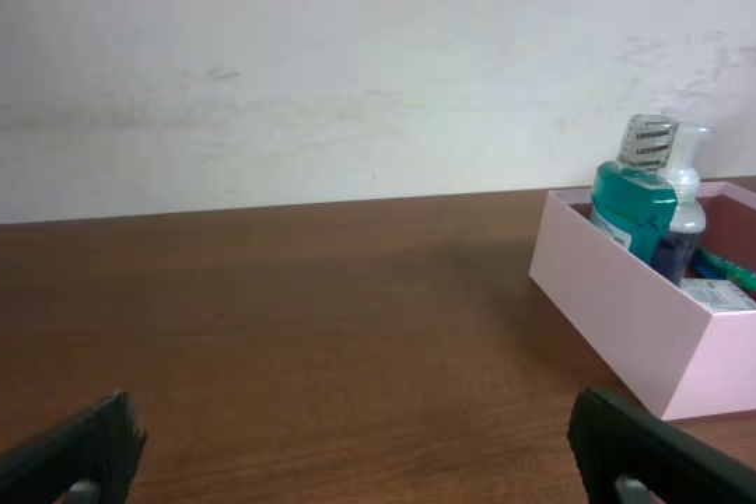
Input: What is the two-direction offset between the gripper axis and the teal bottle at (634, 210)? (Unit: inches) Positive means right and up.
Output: (7.9, -1.8)
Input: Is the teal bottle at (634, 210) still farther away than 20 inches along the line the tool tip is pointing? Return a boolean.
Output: False
